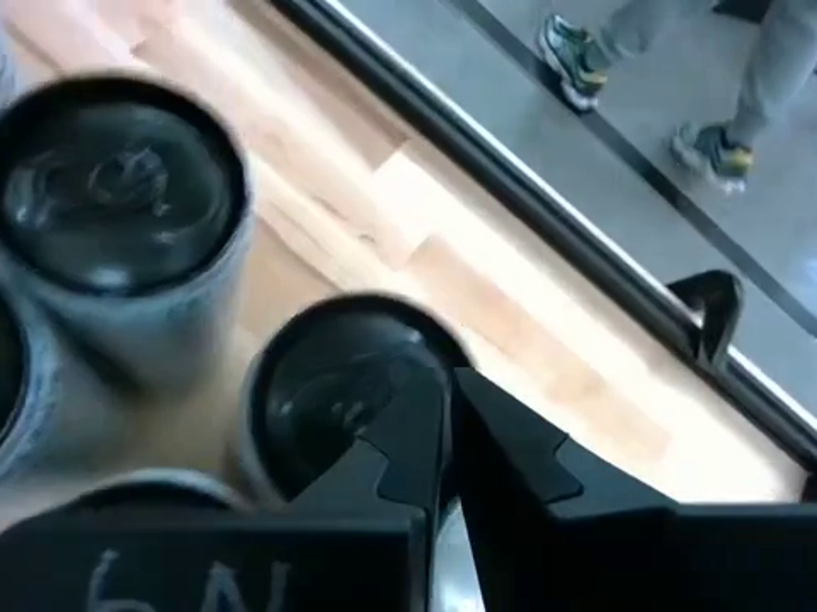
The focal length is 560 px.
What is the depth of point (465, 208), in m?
0.385
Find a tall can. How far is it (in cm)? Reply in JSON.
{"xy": [118, 196], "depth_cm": 12.0}
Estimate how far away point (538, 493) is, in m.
0.061
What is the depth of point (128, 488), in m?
0.110
